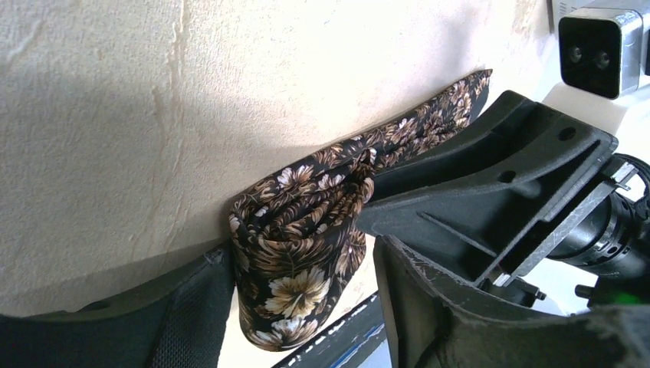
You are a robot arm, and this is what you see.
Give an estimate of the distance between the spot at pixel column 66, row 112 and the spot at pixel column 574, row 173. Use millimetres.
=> 197
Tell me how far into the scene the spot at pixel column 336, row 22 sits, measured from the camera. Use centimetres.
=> 14.2
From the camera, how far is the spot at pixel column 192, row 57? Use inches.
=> 3.9
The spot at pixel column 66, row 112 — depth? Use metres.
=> 0.081
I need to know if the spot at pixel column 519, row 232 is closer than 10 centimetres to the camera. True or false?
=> false
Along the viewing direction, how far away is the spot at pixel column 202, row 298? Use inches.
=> 4.0
